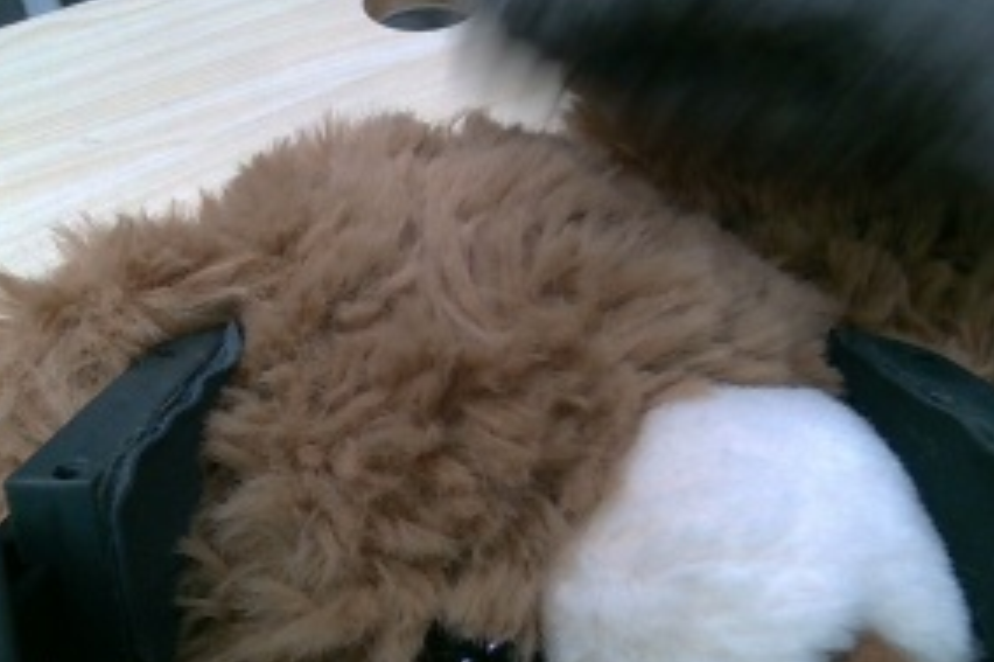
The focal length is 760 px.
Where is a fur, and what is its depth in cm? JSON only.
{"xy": [757, 551], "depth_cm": 7.2}
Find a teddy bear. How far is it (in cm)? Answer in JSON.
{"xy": [561, 541], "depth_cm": 7.7}
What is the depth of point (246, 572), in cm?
7.5
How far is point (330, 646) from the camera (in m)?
0.073
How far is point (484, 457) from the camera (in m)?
0.079
